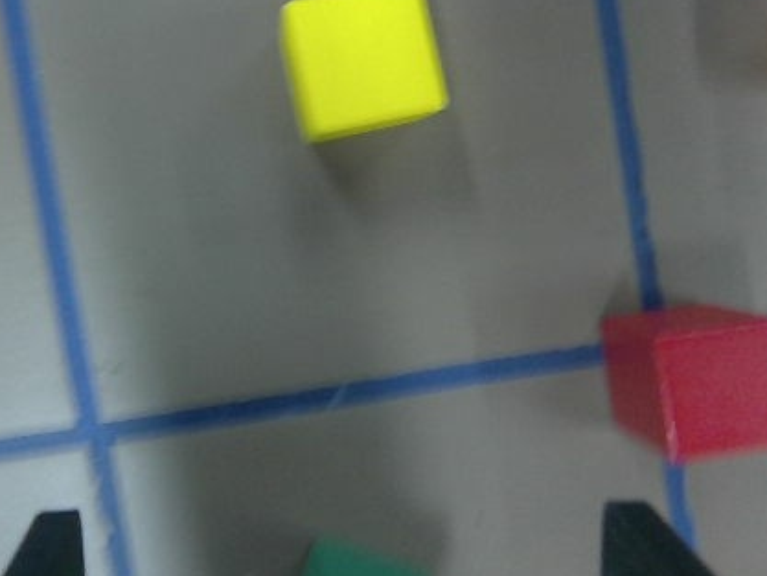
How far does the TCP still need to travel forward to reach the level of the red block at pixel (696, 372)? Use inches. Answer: ~6.1 in
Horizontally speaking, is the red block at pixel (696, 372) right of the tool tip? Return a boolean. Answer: true
